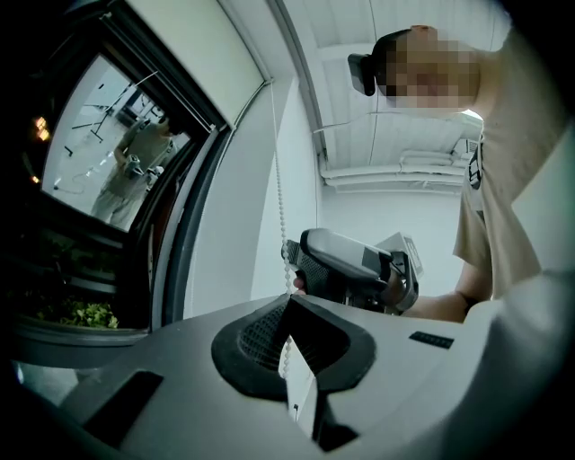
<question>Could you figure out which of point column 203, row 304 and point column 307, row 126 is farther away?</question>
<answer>point column 307, row 126</answer>
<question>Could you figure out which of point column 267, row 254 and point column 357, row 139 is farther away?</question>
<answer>point column 357, row 139</answer>
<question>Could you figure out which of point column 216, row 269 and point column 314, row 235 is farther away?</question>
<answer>point column 216, row 269</answer>
